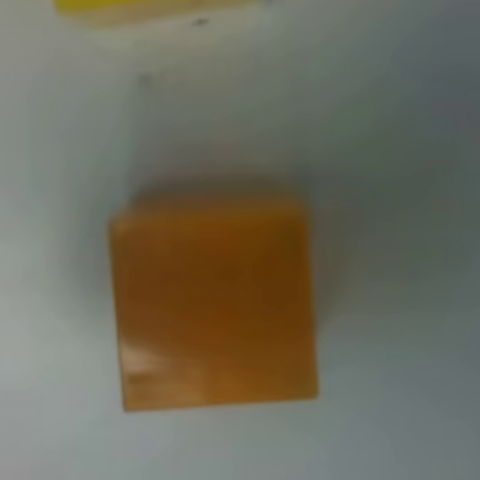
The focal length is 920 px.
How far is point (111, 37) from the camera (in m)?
0.21
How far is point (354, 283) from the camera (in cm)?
22.2
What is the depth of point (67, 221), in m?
0.22
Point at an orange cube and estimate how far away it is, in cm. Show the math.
Position in the image: (211, 272)
Endpoints: (116, 308), (310, 294)
Span in the image = √((310 - 116)² + (308 - 294)²) = 195 px
Physical span ≈ 3.9 cm
Depth = focal length · physical span / span in the image = 920 · 3.9 / 195 = 18.4 cm
